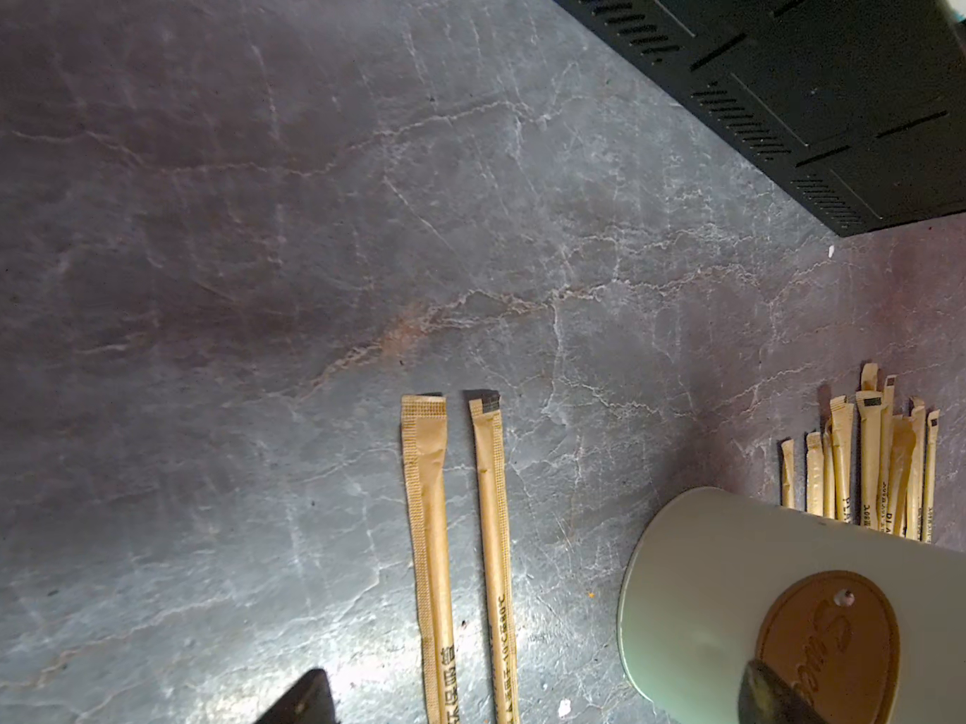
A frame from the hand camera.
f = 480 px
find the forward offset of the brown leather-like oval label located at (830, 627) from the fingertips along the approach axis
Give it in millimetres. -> 44 mm.
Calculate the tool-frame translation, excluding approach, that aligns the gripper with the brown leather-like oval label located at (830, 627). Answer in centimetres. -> Right by 9.4 cm, down by 3.5 cm.
